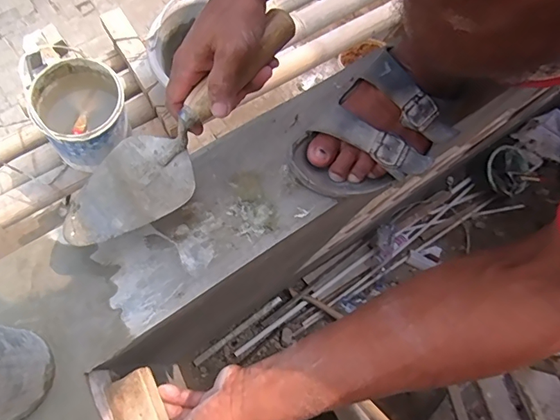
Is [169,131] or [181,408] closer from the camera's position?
[181,408]

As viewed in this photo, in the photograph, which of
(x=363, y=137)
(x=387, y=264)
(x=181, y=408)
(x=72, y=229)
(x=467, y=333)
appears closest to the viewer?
(x=467, y=333)

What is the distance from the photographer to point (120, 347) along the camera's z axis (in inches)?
15.45

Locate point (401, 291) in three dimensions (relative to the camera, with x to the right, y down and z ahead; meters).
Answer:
(0.091, 0.062, 0.366)

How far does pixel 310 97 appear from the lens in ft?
1.697

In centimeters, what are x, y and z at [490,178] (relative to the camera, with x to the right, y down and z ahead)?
(90.0, -14.4, 210.3)

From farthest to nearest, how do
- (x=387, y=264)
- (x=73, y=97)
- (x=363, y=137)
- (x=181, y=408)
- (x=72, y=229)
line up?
(x=387, y=264)
(x=73, y=97)
(x=363, y=137)
(x=181, y=408)
(x=72, y=229)

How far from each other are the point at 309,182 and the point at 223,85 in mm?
148

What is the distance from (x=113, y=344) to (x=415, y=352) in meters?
0.249

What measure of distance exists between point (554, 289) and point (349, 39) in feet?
3.191

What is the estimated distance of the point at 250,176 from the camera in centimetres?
46.6

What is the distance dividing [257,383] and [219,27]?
283 millimetres

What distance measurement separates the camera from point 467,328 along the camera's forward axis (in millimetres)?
332

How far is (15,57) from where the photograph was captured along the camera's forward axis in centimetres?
227.7

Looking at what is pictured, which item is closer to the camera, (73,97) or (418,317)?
(418,317)

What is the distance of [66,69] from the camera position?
825 mm

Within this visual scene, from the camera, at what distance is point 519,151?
2.197 metres

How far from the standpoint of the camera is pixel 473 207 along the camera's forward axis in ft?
7.191

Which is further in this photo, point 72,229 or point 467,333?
point 72,229

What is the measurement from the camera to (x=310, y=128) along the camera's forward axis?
18.96 inches

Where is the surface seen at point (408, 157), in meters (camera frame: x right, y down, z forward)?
(0.123, -0.053, 0.463)

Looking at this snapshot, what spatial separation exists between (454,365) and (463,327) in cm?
2.6

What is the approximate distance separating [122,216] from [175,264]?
75 millimetres
